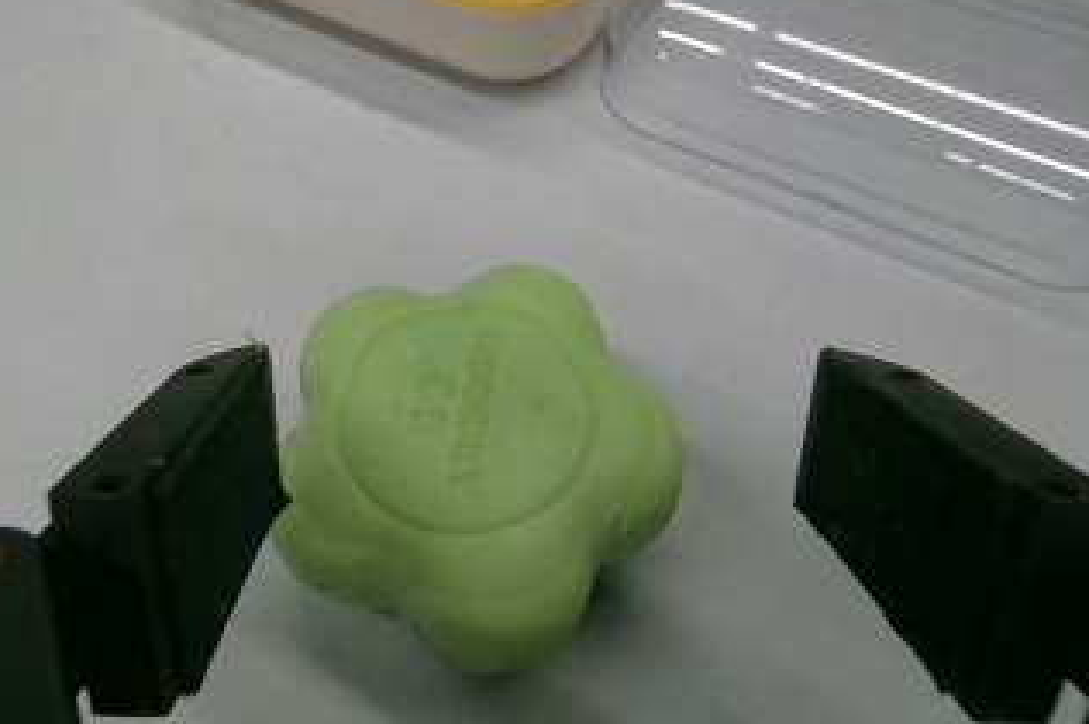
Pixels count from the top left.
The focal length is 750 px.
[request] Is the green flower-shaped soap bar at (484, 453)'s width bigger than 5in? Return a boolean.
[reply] False
